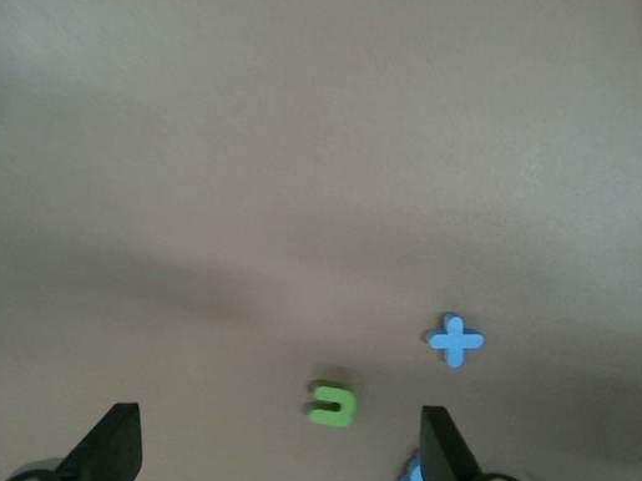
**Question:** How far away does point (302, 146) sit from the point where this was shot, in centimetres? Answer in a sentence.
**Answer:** The estimated depth of point (302, 146) from the camera is 24.7 cm.

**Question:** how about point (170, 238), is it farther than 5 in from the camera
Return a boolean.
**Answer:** true

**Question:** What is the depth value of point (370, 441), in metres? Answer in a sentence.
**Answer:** Point (370, 441) lies at roughly 0.285 m from the camera.

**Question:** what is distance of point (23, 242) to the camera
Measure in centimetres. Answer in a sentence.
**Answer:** From the viewpoint of this photo, point (23, 242) is 24.6 cm away.

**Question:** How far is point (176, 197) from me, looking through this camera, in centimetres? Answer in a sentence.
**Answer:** Along the camera's viewing axis, point (176, 197) is 24.8 cm out.

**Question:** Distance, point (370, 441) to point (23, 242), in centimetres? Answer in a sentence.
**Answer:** From point (370, 441) to point (23, 242) it is 22.3 cm.

